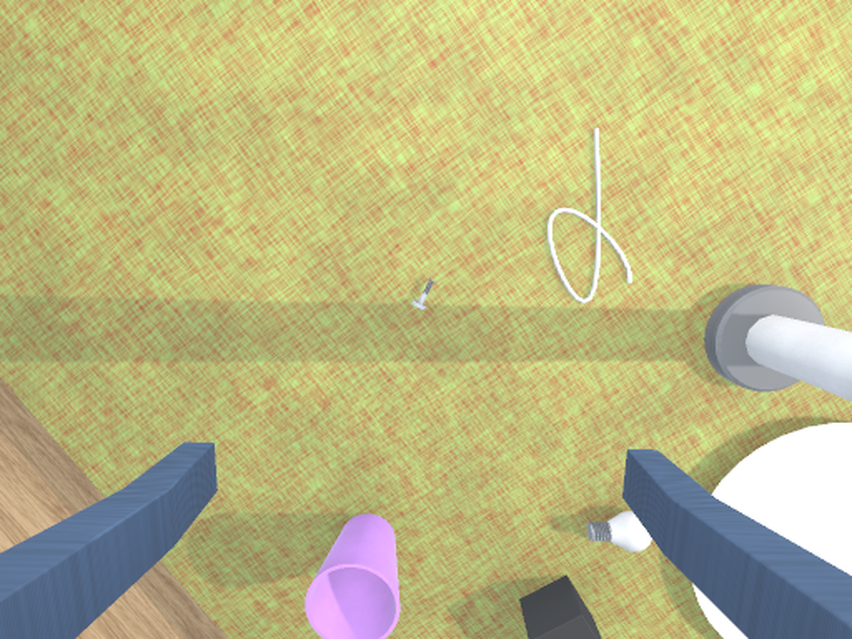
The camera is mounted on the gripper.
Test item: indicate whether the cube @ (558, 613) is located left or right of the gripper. Right, I think.
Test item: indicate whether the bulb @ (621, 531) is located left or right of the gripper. Right, I think.
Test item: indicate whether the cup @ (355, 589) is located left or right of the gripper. Left, I think.
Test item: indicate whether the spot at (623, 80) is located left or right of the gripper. Right, I think.
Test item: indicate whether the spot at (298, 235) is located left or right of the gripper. Left, I think.
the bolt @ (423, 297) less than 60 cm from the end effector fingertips Yes.
